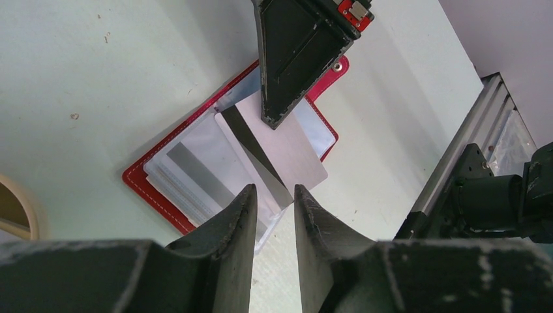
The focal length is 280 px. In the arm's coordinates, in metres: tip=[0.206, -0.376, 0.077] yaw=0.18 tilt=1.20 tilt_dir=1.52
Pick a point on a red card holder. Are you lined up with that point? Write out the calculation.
Red card holder: pixel (135, 175)
Going straight down, the gripper lands at: (227, 202)
Gap right in the image ~ -0.063 m
Gap up in the image ~ 0.013 m
Image right, in the arm's axes = (cos(yaw), sin(yaw)) = (cos(0.18), sin(0.18)) = (0.984, 0.179)
Image up, in the arm's axes = (-sin(yaw), cos(yaw)) = (-0.179, 0.984)
Move = gap right * image right + gap up * image up = -0.063 * (0.984, 0.179) + 0.013 * (-0.179, 0.984) = (-0.064, 0.002) m
Target = tip + move = (0.206, -0.376) + (-0.064, 0.002) = (0.142, -0.374) m
Distance to move = sqrt((-0.064)**2 + 0.002**2) = 0.064 m
Lined up (within 0.02 m)? 0.064 >= 0.02, so no
